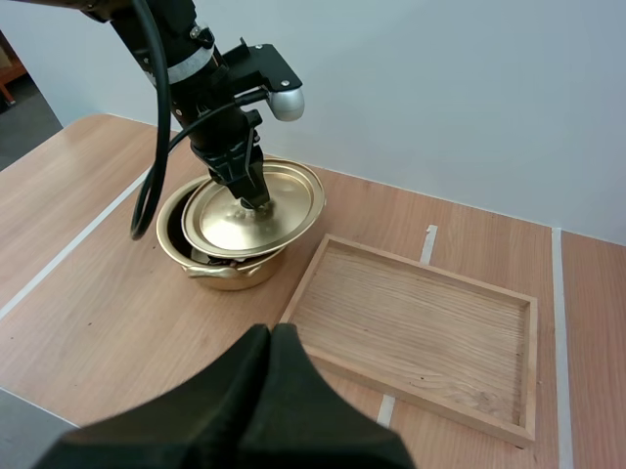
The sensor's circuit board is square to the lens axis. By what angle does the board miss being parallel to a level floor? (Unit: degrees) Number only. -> 41
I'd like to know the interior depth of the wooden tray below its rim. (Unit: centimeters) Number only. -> 1.6
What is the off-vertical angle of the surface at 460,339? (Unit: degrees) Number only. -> 90
